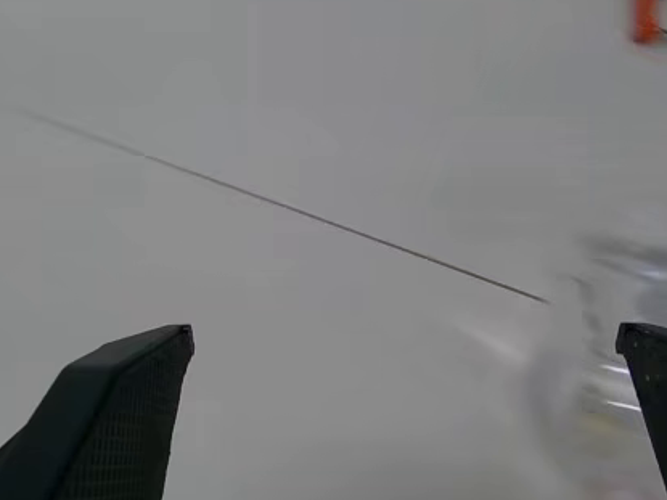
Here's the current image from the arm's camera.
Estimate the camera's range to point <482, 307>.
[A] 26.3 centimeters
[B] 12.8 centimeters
A

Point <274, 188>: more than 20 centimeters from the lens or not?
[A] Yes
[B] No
A

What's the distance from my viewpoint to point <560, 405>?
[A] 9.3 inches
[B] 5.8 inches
A

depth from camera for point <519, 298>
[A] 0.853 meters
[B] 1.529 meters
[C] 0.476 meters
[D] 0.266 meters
D

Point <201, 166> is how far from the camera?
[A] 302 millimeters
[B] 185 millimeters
A

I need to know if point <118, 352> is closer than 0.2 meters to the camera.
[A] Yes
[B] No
A

